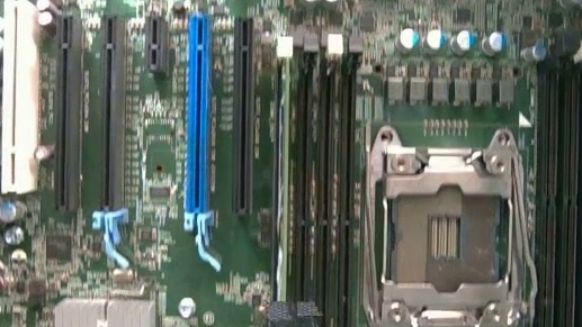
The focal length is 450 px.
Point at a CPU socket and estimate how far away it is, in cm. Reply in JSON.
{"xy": [446, 237], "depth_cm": 20.8}
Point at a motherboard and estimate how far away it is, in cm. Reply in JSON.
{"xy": [346, 116], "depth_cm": 20.7}
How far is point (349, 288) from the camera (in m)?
0.207
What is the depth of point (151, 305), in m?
0.204
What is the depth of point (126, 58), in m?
0.209
